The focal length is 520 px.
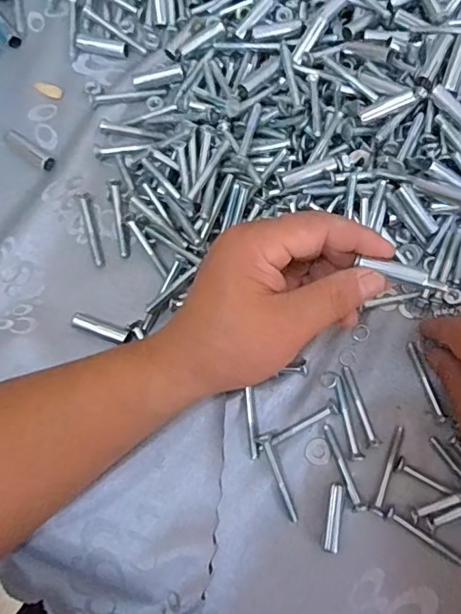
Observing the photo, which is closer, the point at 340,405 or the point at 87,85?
the point at 340,405

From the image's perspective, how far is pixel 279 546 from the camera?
0.320m

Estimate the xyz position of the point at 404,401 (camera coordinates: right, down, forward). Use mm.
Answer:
(117, 63, 330)

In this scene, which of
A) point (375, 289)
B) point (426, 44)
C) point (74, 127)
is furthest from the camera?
point (74, 127)

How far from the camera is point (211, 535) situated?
324 millimetres

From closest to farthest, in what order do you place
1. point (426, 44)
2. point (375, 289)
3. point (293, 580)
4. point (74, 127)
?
point (375, 289), point (293, 580), point (426, 44), point (74, 127)

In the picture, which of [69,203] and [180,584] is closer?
[180,584]

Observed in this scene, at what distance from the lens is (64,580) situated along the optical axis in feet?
1.142

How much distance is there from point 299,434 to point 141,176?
8.53 inches

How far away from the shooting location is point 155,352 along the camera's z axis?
284 mm

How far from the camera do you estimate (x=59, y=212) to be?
15.39 inches

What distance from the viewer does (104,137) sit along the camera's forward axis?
405mm

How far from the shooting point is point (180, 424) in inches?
13.51

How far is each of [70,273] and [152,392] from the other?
0.472 ft

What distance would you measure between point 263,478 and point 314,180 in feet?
0.657

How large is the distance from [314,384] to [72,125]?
266 mm

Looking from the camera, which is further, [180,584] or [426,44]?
[426,44]

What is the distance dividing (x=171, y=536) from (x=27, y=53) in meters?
0.380

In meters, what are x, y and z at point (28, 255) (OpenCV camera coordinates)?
(-0.137, -0.036, 0.386)

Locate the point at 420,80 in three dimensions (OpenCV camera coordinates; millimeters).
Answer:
(133, -158, 341)

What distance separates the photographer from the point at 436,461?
31.6 centimetres

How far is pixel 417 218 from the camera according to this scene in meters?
0.341

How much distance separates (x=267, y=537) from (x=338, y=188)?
0.231 m
